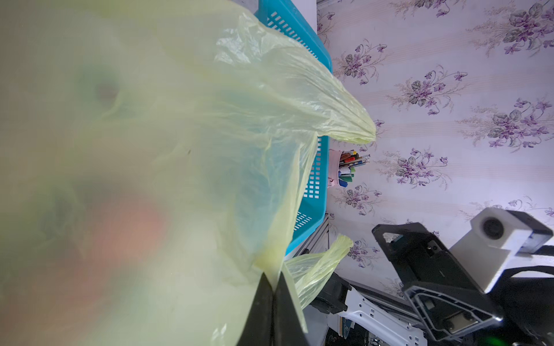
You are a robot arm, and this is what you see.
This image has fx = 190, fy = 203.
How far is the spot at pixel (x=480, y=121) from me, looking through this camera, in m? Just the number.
0.521

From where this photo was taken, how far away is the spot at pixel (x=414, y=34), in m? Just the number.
0.547

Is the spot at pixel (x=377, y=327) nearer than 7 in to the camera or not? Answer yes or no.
No.

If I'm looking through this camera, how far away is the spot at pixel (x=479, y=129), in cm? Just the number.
52.7

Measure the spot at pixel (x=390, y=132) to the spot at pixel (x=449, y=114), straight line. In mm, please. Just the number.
149

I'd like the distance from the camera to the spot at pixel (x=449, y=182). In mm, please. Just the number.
590

